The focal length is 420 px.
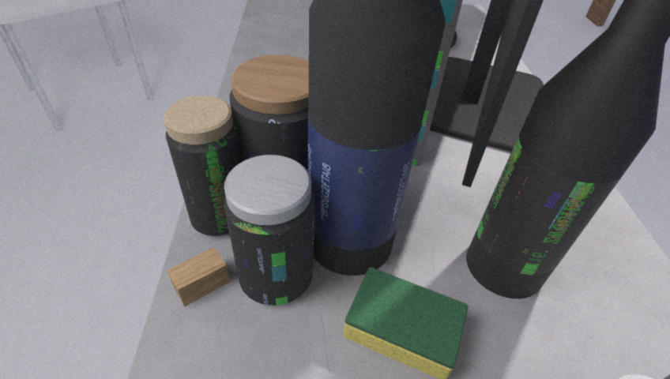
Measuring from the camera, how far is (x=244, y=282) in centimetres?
35.7

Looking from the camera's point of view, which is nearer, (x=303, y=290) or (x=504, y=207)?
(x=504, y=207)

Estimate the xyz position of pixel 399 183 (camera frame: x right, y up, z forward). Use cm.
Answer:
(5.1, 0.5, 33.0)

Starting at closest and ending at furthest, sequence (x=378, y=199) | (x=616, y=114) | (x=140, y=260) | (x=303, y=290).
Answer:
(x=616, y=114)
(x=378, y=199)
(x=303, y=290)
(x=140, y=260)

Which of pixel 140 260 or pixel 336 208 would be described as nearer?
pixel 336 208

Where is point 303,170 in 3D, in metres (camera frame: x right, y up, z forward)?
(-0.025, 0.015, 0.319)

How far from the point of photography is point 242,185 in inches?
11.93

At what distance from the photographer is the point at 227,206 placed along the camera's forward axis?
312 millimetres

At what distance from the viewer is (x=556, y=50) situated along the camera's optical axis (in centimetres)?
243.6

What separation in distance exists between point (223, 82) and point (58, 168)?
121.8cm

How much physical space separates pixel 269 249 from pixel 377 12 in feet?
0.586

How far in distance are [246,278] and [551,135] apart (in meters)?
0.256

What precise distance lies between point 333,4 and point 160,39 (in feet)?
7.777

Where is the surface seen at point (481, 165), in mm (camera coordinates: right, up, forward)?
(186, 31, 527)

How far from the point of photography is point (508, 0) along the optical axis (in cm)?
50.9

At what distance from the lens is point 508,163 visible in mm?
334

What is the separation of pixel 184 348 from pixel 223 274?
0.223 ft

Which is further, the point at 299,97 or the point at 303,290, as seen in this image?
the point at 303,290

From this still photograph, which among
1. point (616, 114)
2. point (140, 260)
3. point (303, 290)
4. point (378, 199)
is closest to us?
point (616, 114)

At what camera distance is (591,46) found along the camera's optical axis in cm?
26.3

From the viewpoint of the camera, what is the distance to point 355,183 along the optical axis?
31.4 centimetres

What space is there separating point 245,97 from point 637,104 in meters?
0.275

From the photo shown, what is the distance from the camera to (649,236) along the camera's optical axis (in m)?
0.455
